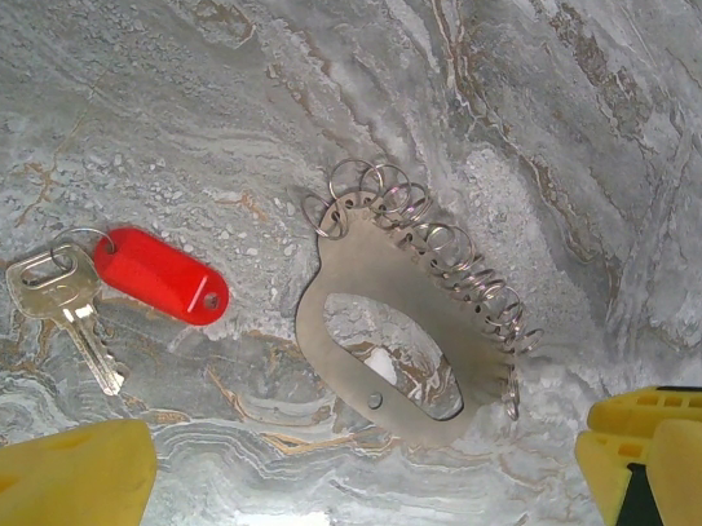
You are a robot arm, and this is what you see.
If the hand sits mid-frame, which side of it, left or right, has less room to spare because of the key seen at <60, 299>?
Left
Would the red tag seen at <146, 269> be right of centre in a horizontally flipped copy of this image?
Yes
